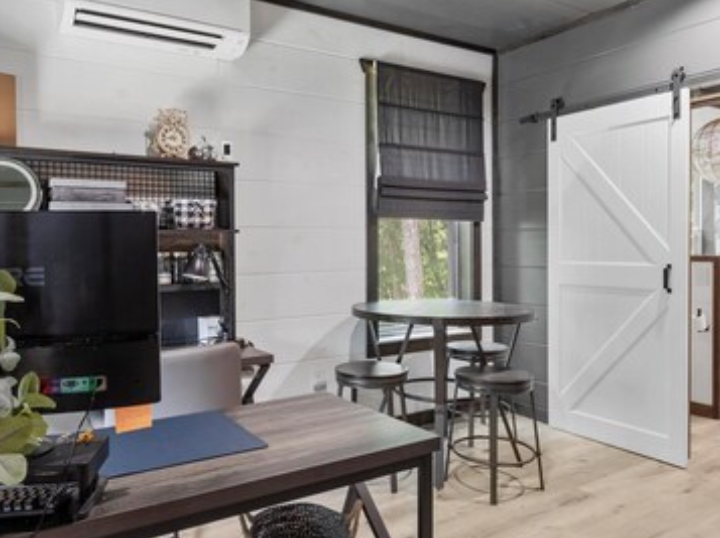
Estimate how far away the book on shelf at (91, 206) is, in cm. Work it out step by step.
Opposite edges: (48, 205), (134, 206)
Real size ≈ 38.5 cm
Size in pixels = √((134 − 48)² + (206 − 205)²) = 86 px
Focal length ≈ 610 px
Depth = focal length × real size / size in pixels = 610 × 38.5 / 86 = 273.1 cm
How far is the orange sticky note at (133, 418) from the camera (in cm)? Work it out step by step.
Opposite edges: (113, 421), (153, 416)
Real size ≈ 8.9 cm
Size in pixels = √((153 − 113)² + (421 − 416)²) = 40 px
Depth = focal length × real size / size in pixels = 610 × 8.9 / 40 = 135.7 cm
